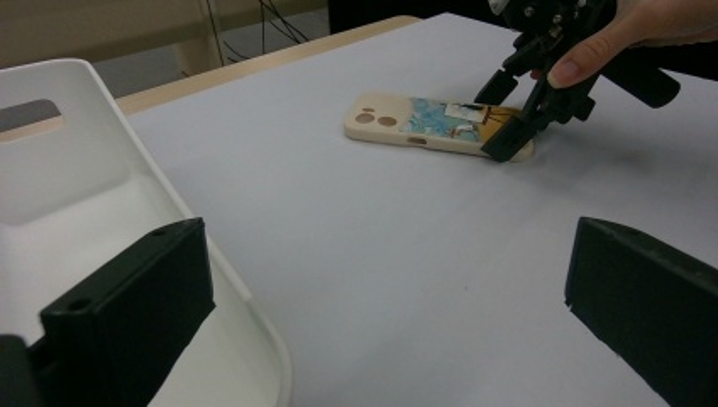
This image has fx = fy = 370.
Operator: Estimate the camera's range to the phone case seen at (436, 126). A rough figure will do. Spell it out.
Robot: three hundred thirty-five millimetres
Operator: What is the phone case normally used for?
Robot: It is used to protect a phone from scratches and drops.
Operator: Which has the lower depth value, point (295, 258) or point (430, 192)?
Robot: point (295, 258)
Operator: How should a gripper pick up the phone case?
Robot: Grip it gently by its long edges.
Operator: From this vantage point, how far off is the white bin seen at (102, 211)? A rough figure will do. Spell it out.
Robot: two hundred sixty-eight millimetres
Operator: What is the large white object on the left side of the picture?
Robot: It is a white plastic bin.
